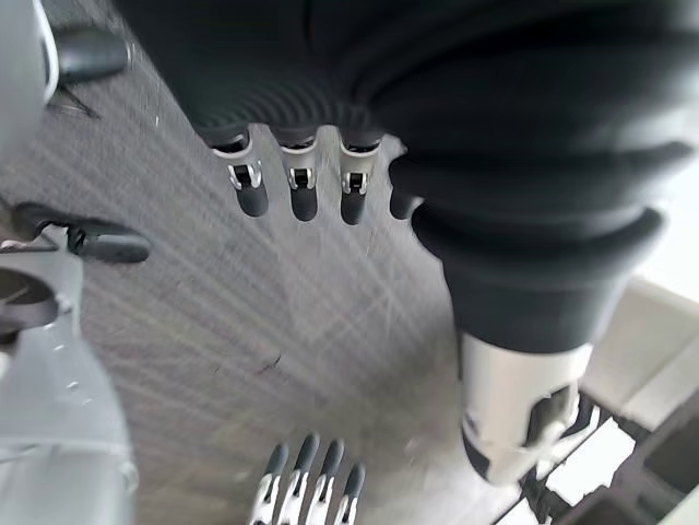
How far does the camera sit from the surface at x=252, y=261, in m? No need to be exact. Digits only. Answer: 0.72
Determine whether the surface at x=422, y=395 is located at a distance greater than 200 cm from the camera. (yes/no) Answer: No.
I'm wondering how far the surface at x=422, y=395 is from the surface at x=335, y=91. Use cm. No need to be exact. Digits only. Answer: 144
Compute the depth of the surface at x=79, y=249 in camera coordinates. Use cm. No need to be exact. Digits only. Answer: 53
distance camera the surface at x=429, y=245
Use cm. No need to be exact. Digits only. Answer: 8
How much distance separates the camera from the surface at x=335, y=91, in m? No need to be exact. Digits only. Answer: 0.07
